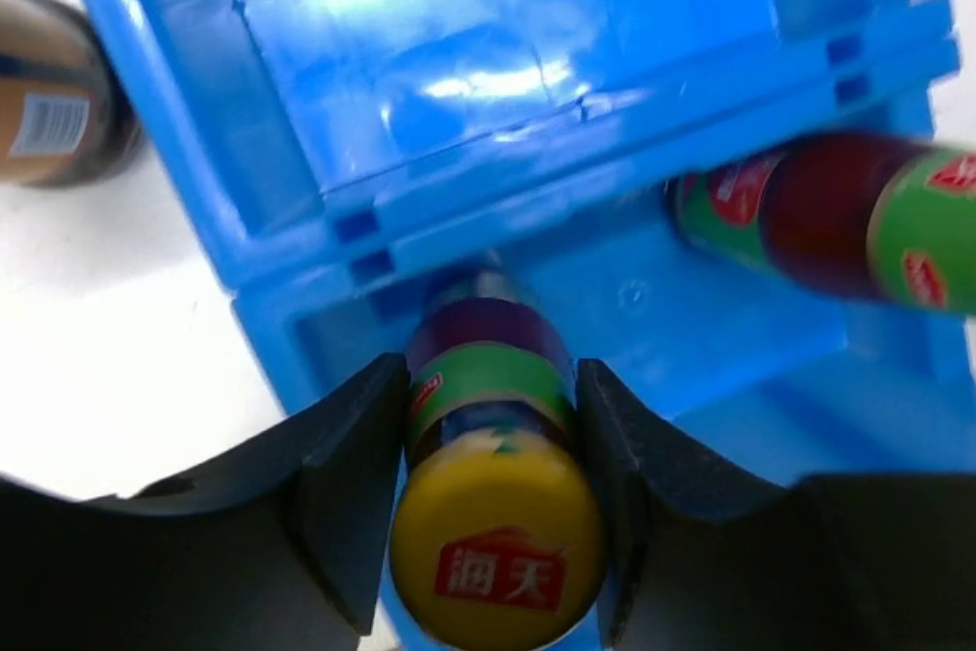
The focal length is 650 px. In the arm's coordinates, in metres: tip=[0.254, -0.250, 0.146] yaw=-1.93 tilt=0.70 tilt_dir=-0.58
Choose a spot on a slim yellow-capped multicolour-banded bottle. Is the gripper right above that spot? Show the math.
Slim yellow-capped multicolour-banded bottle: at (498, 531)
Spot straight below the gripper: (490, 371)
Gap right in the image ≈ -0.006 m
Gap up in the image ≈ -0.006 m
Image right, in the arm's axes = (cos(yaw), sin(yaw)) = (cos(-1.93), sin(-1.93)) = (-0.352, -0.936)
Image up, in the arm's axes = (-sin(yaw), cos(yaw)) = (0.936, -0.352)
Move = gap right × image right + gap up × image up = -0.006 × (-0.352, -0.936) + (-0.006) × (0.936, -0.352) = (-0.004, 0.008) m
New position = tip + move = (0.254, -0.250) + (-0.004, 0.008) = (0.250, -0.242) m
Length of the move = √((-0.004)² + 0.008²) = 0.009 m
Lined up (within 0.02 m)? 0.009 < 0.02, so yes
